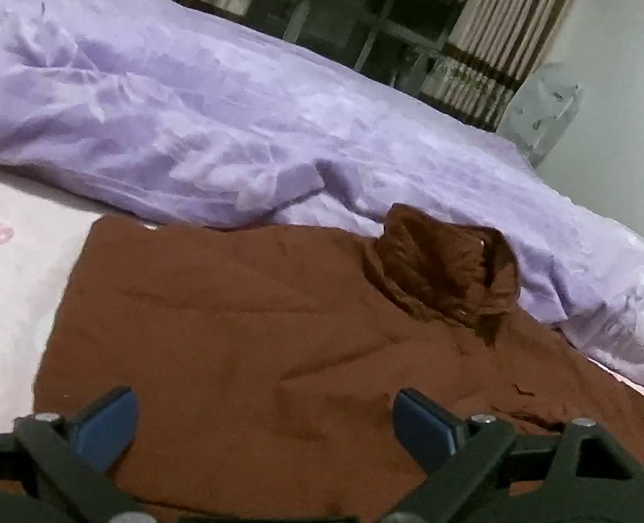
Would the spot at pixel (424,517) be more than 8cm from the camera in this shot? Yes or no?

no

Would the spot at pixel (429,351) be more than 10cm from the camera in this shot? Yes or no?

yes

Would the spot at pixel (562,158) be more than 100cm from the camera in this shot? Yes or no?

yes

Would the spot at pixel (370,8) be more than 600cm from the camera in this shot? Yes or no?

no

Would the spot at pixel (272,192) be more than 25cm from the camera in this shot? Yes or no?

yes

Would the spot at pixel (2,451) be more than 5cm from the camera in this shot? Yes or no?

yes

